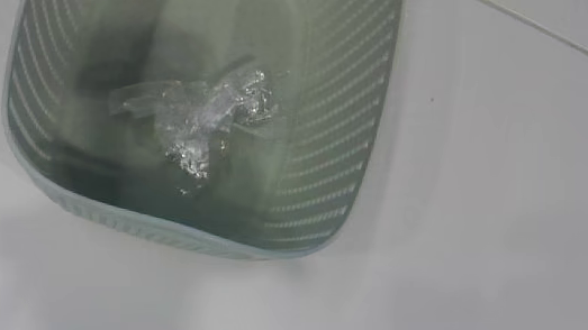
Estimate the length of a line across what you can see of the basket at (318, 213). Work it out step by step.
Physical span ≈ 15.8 cm
Edge pixels: (7, 129), (377, 129)
Apparent span = 377 − 7 = 370 px
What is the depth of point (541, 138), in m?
0.392
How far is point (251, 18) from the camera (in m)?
0.343
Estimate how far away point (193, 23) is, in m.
0.332
